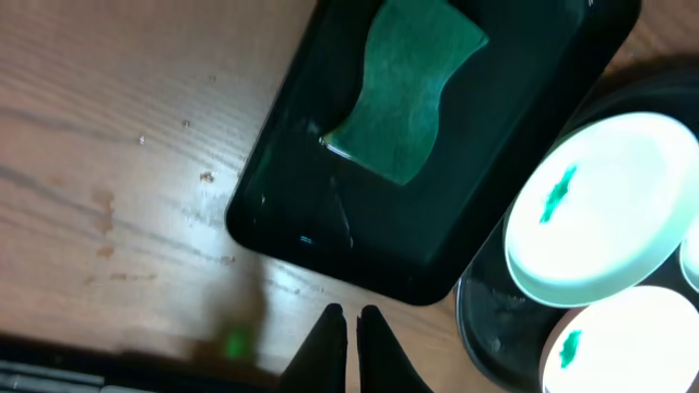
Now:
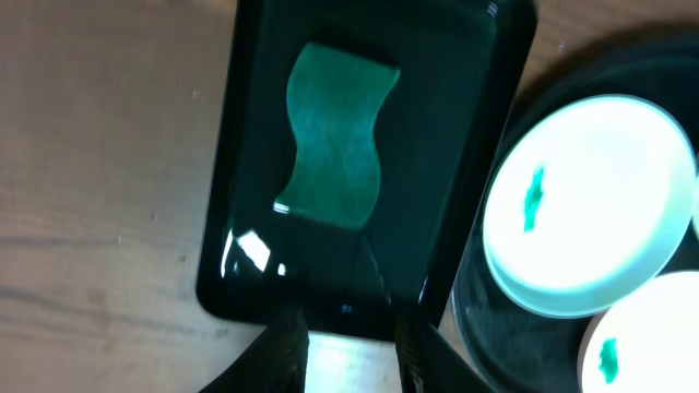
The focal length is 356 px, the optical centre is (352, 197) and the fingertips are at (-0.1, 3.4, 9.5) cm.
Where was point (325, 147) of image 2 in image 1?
[395, 95]
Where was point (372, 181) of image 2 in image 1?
[428, 142]
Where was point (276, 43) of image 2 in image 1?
out of view
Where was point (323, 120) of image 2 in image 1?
[402, 67]
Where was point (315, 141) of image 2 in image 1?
[385, 86]
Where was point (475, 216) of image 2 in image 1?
[513, 199]
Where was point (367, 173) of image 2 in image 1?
[425, 131]
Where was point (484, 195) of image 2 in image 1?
[523, 181]
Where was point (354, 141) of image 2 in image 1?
[424, 96]
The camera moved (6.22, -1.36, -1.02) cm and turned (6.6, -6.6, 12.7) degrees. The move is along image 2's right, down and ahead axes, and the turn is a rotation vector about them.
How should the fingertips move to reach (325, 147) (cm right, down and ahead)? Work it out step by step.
Match in image 1: (395, 95)
Lens distortion: small
With the camera's turn undone = (395, 95) rotated by (-6.6, 6.6, -12.7) degrees = (416, 125)
Parallax in x = 416 - 325 = 91 px
Pixels from centre = 416 - 352 = 64 px
Depth = (focal length * move right - pixels from centre * move ahead) / parallax = (356 * 6.22 - 64 * (-1.02)) / 91 = (2214.32 - (-65.28)) / 91 = 2279.6 / 91 = 25.1 cm
Right of the camera = (x - centre x) * depth / focal length = (325 - 352) * 25.1 / 356 = -1.9 cm
Down from the camera = (y - centre y) * depth / focal length = (147 - 197) * 25.1 / 356 = -3.5 cm
From the fingertips = (right, down, depth) - fingertips = (-1.9, -3.5, 25.1) - (-0.1, 3.4, 9.5) = (-1.8, -6.9, 15.6) cm
Is that point where the fingertips would close? no
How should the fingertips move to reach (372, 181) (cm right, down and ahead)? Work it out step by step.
Match in image 1: (428, 142)
Lens distortion: small
With the camera's turn undone = (428, 142) rotated by (-6.6, 6.6, -12.7) degrees = (461, 162)
Parallax in x = 461 - 372 = 89 px
Pixels from centre = 461 - 352 = 109 px
Depth = (focal length * move right - pixels from centre * move ahead) / parallax = (356 * 6.22 - 109 * (-1.02)) / 89 = (2214.32 - (-111.18)) / 89 = 2325.5 / 89 = 26.1 cm
Right of the camera = (x - centre x) * depth / focal length = (372 - 352) * 26.1 / 356 = 1.5 cm
Down from the camera = (y - centre y) * depth / focal length = (181 - 197) * 26.1 / 356 = -1.2 cm
From the fingertips = (right, down, depth) - fingertips = (1.5, -1.2, 26.1) - (-0.1, 3.4, 9.5) = (1.6, -4.6, 16.6) cm
Is that point where the fingertips would close? no
